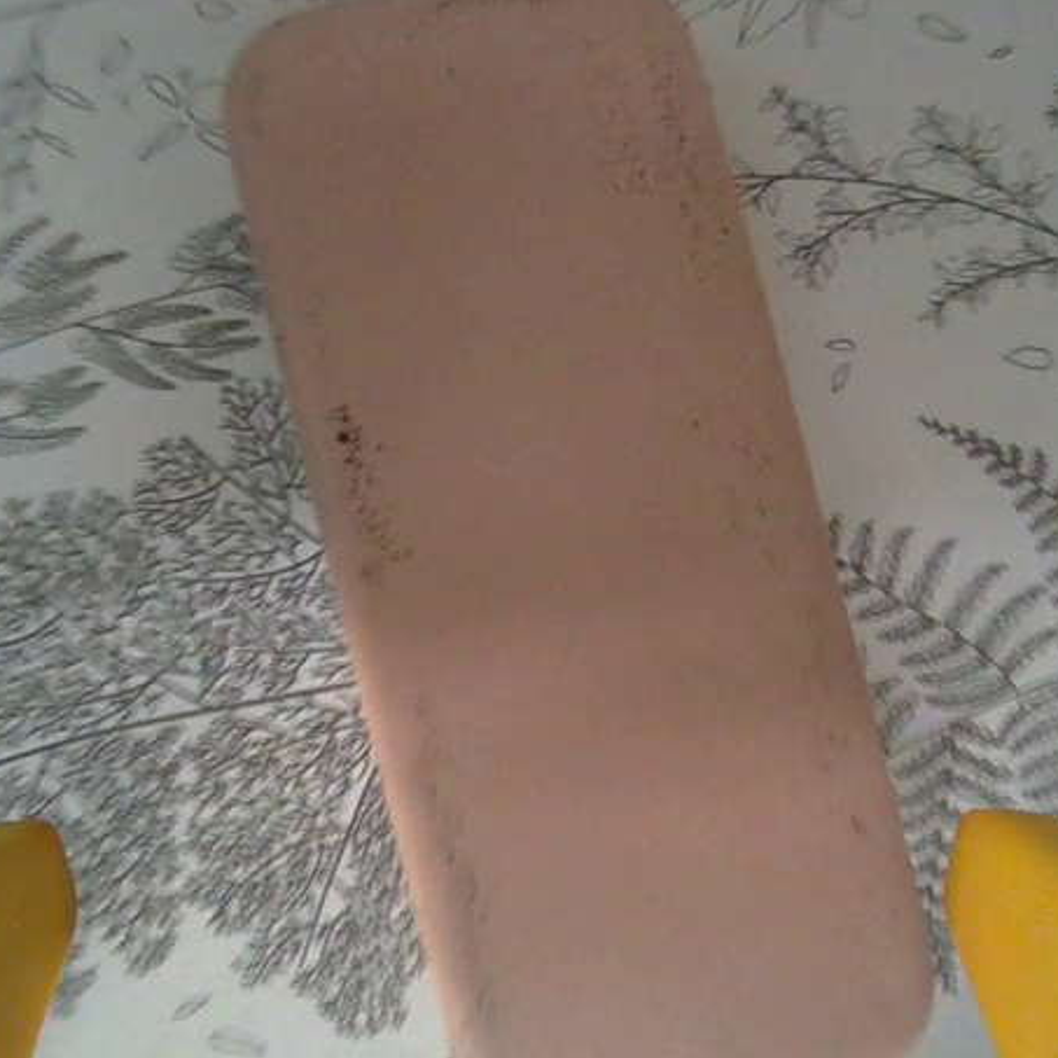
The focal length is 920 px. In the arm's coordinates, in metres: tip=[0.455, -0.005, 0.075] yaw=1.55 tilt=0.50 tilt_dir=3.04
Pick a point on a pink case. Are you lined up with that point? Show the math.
Pink case: pixel (552, 517)
Where the gripper would land: (499, 797)
Error right in the image ≈ 0.007 m
Error up in the image ≈ 0.037 m
Image right, in the arm's axes = (cos(yaw), sin(yaw)) = (cos(1.55), sin(1.55)) = (0.021, 1.000)
Image up, in the arm's axes = (-sin(yaw), cos(yaw)) = (-1.000, 0.021)
Move = error right × image right + error up × image up = 0.007 × (0.021, 1.000) + 0.037 × (-1.000, 0.021) = (-0.037, 0.008) m
Goal = tip + move = (0.455, -0.005) + (-0.037, 0.008) = (0.418, 0.003) m
Length of the move = √((-0.037)² + 0.008²) = 0.038 m
Lined up (within 0.02 m)? 0.038 ≥ 0.02, so no
